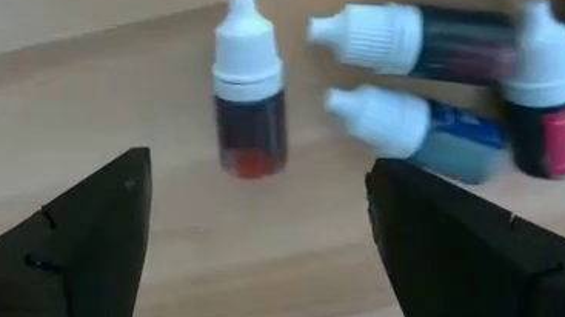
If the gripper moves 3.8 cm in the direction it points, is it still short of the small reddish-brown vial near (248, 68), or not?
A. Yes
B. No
B
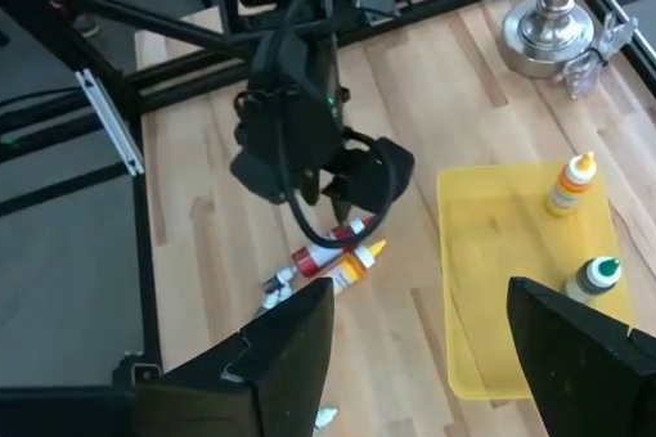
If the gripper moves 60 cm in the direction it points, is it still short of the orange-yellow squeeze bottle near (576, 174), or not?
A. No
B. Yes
A
